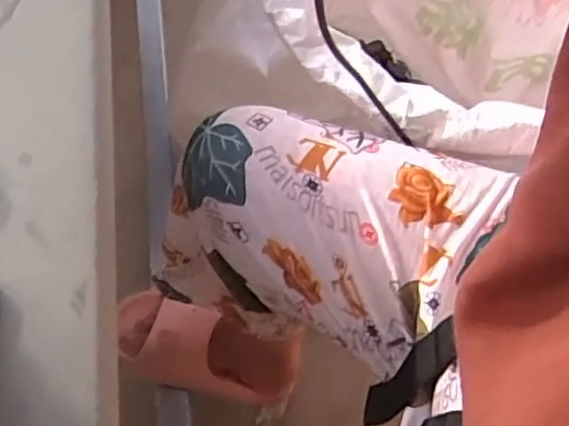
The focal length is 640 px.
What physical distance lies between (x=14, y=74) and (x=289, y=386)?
1.850 feet

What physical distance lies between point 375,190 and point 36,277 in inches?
8.77

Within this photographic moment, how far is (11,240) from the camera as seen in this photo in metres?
0.313

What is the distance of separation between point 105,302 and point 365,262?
0.188 meters

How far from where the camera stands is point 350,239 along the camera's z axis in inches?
16.83

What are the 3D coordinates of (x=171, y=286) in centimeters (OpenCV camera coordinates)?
(-10.9, 7.1, 61.8)

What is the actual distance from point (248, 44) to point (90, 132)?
291mm

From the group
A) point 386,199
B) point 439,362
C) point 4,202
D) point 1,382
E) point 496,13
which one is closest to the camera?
point 1,382

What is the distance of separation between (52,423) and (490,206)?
0.975ft

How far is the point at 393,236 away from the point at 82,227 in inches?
7.93

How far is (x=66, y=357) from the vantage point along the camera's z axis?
29.2cm

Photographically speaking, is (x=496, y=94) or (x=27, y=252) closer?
(x=27, y=252)

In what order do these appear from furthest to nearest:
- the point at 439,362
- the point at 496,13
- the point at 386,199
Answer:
the point at 496,13, the point at 386,199, the point at 439,362

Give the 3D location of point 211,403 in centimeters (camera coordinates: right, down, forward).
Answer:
(-10.1, 26.3, 89.0)

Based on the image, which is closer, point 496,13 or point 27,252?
point 27,252

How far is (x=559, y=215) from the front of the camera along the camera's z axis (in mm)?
229

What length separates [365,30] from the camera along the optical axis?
94.4 cm

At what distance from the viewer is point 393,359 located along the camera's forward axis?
44.2 cm

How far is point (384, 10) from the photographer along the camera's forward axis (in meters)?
0.758

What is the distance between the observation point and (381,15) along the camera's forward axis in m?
0.775

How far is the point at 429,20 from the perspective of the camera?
2.398ft

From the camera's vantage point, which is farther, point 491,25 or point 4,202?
point 491,25

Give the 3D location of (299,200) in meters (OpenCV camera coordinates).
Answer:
(0.010, -0.009, 0.429)
